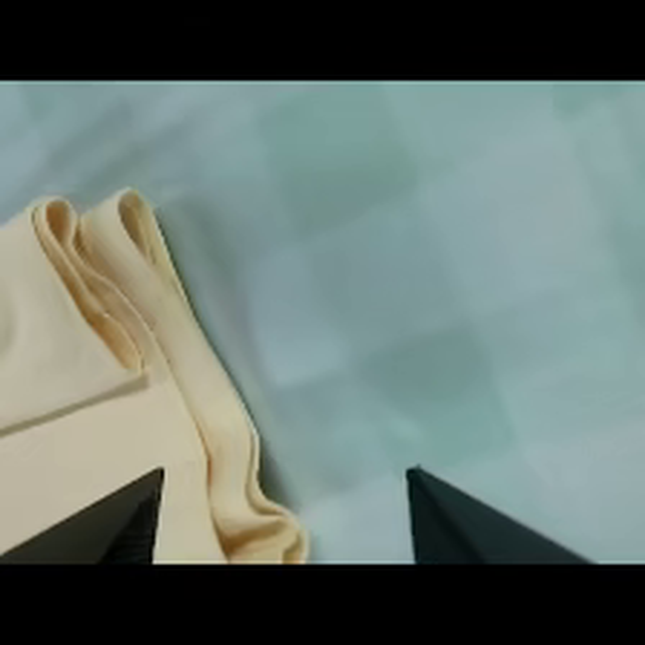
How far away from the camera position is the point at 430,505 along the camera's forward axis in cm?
17.4

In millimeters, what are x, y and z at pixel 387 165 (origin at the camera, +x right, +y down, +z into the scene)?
(31, -57, 194)

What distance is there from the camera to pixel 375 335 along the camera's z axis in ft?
0.670

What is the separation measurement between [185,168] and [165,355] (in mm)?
65

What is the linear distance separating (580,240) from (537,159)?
0.024 m

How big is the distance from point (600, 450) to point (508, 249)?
0.062 meters

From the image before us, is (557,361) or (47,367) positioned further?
(47,367)

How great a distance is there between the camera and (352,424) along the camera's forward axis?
0.213m

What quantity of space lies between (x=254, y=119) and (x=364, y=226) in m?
0.049

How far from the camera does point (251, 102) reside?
0.681 ft

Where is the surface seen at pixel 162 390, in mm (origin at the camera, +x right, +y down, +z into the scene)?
(-43, 12, 239)

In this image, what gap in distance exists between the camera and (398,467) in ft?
0.691

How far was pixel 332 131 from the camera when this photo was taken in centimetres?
19.9

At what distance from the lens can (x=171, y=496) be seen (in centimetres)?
24.5

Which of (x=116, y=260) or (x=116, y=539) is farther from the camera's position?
(x=116, y=260)

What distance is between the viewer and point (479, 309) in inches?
7.49

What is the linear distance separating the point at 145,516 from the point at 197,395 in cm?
6.8

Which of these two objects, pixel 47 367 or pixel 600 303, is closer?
pixel 600 303

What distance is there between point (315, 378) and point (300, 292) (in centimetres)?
2.9

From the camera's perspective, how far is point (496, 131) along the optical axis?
18.0 cm

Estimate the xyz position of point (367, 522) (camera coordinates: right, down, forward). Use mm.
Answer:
(29, 55, 219)
